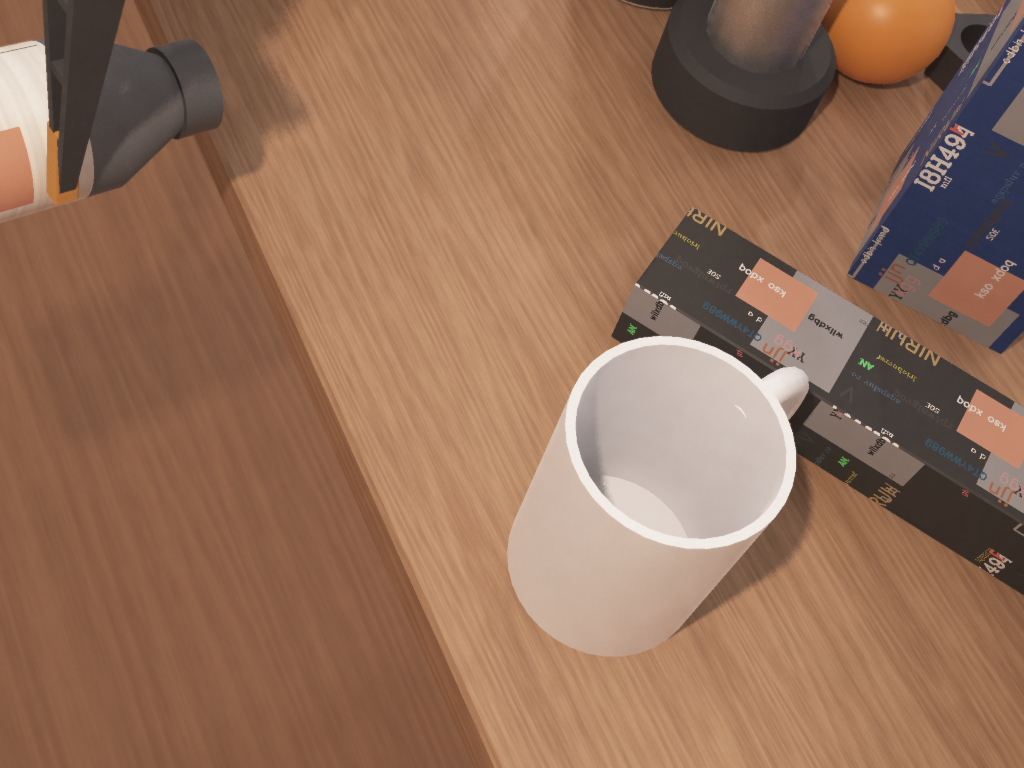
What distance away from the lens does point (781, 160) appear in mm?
573

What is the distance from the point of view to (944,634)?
0.470m

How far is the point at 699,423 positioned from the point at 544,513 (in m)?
0.063

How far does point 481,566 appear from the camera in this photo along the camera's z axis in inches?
17.74

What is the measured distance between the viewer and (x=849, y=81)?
1.987ft

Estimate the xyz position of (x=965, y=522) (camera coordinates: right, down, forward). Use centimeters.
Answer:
(16.5, 5.1, 47.1)

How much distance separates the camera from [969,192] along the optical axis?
1.586ft

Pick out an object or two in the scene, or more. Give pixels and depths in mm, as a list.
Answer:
- mug (666, 473): 458 mm

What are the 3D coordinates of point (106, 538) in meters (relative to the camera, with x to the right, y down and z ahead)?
(-0.374, 0.143, 1.193)

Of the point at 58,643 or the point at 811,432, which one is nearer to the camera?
the point at 811,432

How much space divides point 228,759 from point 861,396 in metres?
0.810

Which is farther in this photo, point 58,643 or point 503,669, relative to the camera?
point 58,643

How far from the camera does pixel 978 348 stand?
539mm

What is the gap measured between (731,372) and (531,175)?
0.178 m

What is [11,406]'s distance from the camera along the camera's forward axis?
4.072ft

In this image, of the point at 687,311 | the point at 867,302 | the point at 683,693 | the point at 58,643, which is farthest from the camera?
the point at 58,643

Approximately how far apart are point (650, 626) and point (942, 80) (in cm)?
33.4

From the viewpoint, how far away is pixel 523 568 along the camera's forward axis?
43.3 cm
